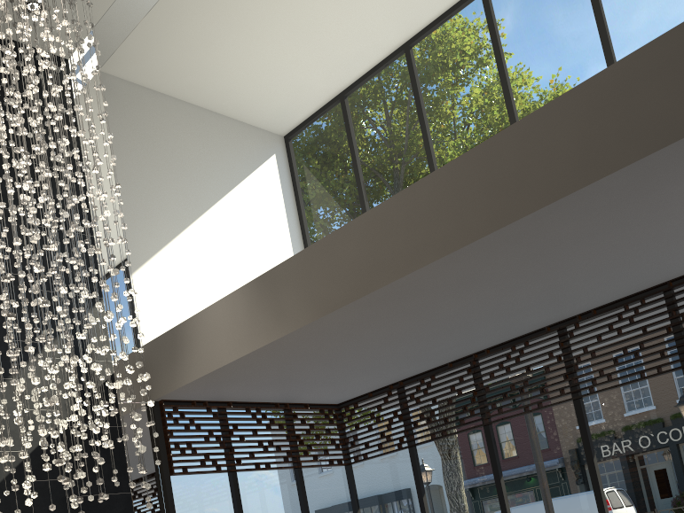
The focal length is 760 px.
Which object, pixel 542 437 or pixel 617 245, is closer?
pixel 617 245

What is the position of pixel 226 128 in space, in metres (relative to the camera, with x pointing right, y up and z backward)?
(-1.21, 1.28, -8.53)

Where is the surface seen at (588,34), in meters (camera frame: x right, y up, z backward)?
(1.94, 1.68, -6.84)

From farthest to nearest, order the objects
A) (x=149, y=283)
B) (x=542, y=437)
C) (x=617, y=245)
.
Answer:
(x=149, y=283) → (x=542, y=437) → (x=617, y=245)

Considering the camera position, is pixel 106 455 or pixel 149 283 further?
pixel 149 283

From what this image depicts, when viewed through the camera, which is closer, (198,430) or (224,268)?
(198,430)

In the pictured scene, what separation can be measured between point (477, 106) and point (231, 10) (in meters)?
2.29

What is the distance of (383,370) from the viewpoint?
6900mm

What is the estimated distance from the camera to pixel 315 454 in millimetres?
7400

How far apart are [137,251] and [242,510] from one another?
8.22 ft

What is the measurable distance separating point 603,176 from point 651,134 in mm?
264

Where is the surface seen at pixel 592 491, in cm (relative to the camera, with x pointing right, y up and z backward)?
(203, -186, -601)

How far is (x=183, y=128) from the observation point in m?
8.05

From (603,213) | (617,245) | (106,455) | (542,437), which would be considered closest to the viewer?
(603,213)

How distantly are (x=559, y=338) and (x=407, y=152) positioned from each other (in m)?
2.49

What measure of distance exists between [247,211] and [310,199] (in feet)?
2.75

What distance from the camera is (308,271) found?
5.28 m

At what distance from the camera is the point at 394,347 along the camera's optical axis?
6.21 m

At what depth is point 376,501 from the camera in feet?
24.5

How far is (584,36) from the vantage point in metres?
6.87

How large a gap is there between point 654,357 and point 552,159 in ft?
8.19

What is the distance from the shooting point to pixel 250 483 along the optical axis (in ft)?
22.3

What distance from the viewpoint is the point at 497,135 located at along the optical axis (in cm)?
444
